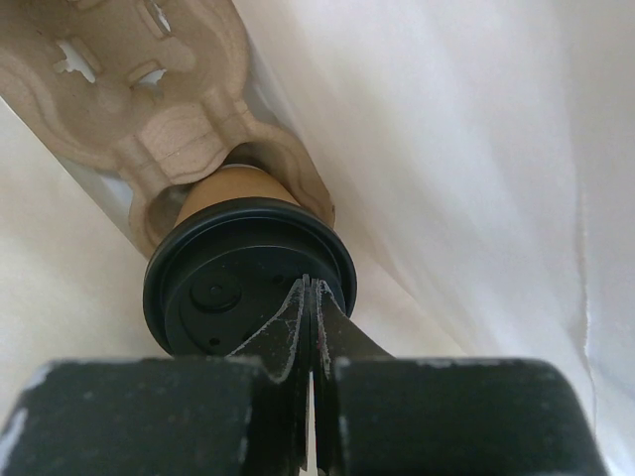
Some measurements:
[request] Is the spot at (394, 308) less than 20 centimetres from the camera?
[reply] no
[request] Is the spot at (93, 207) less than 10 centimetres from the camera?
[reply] no
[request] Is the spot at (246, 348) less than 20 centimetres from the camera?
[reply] yes
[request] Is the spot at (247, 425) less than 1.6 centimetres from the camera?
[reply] no
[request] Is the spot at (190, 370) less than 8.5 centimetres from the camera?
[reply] yes
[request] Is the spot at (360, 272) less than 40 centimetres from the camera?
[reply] yes
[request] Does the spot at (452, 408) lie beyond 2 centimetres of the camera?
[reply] yes
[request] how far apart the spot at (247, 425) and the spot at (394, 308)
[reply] 32.7 centimetres
